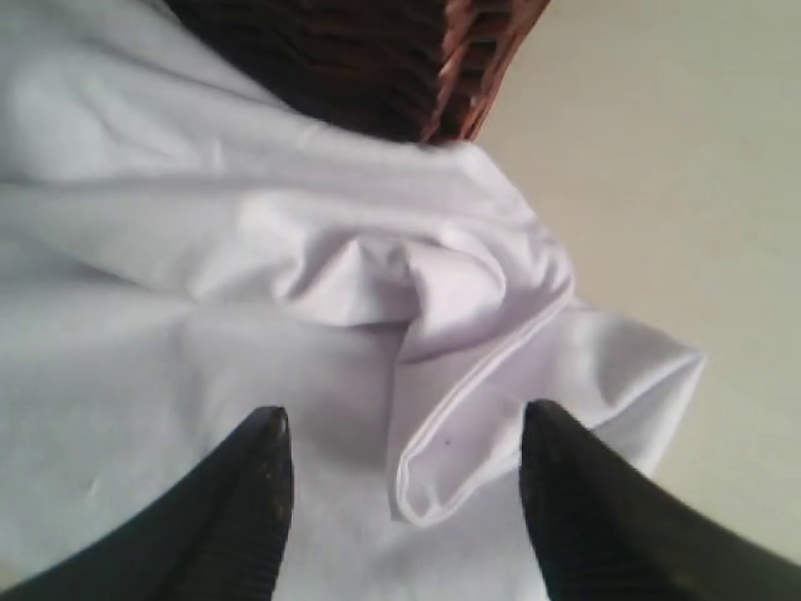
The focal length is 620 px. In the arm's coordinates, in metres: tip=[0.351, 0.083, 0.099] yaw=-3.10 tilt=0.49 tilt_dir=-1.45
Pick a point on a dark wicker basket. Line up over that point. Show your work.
Dark wicker basket: at (396, 69)
Going straight down, the gripper lands at: (409, 406)
Error right in the image ≈ -0.004 m
Error up in the image ≈ 0.098 m
Image right, in the arm's axes = (cos(yaw), sin(yaw)) = (cos(-3.10), sin(-3.10)) = (-0.999, -0.042)
Image up, in the arm's axes = (-sin(yaw), cos(yaw)) = (0.042, -0.999)
Move = error right × image right + error up × image up = -0.004 × (-0.999, -0.042) + 0.098 × (0.042, -0.999) = (0.008, -0.098) m
New position = tip + move = (0.351, 0.083) + (0.008, -0.098) = (0.359, -0.015) m
Distance to move = √(0.008² + (-0.098)²) = 0.098 m
Lined up before the move (within 0.02 m)? 0.098 ≥ 0.02, so no
